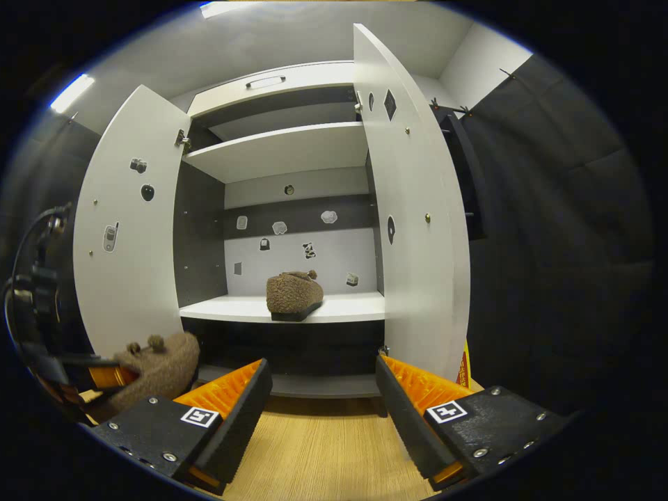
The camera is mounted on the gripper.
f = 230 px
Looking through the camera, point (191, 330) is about 450 mm away.
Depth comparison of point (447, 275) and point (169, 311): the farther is point (169, 311).
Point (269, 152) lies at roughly 530 mm from the camera.
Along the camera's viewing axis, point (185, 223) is 490 mm out.
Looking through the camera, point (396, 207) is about 271 mm away.
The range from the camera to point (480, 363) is 707 mm.
